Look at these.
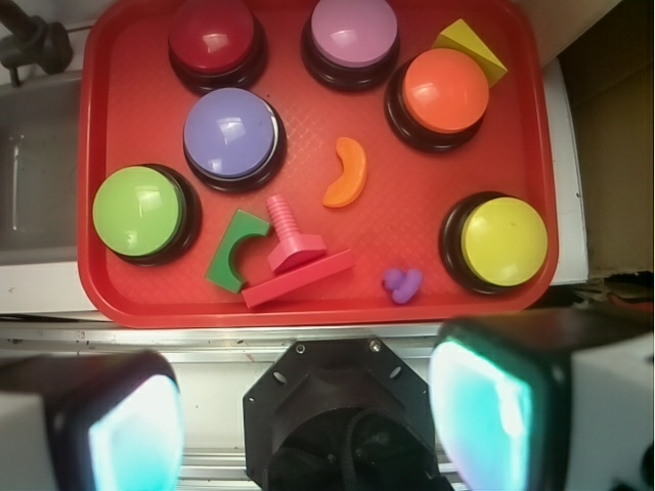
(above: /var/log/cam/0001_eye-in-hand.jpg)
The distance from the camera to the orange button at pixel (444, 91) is 26.3 centimeters.
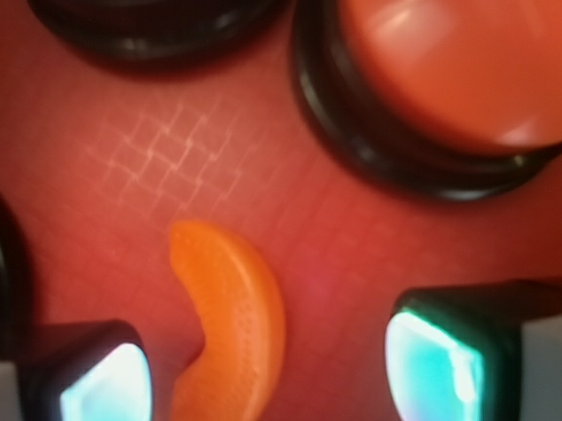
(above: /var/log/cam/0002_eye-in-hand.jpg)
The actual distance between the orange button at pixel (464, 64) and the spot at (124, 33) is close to 8.2 centimeters.
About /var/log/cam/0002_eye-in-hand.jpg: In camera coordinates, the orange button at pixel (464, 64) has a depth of 6.7 centimeters.
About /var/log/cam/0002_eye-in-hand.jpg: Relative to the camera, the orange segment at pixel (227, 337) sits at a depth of 7.6 centimeters.
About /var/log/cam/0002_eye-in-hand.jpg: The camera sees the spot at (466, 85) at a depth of 6.7 centimeters.
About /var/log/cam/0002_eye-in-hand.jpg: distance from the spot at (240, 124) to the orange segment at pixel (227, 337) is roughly 5.9 centimeters
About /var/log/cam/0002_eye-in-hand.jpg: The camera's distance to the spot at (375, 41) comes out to 6.8 centimeters.
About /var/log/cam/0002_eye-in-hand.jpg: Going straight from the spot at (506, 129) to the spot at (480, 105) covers 0.8 centimeters.
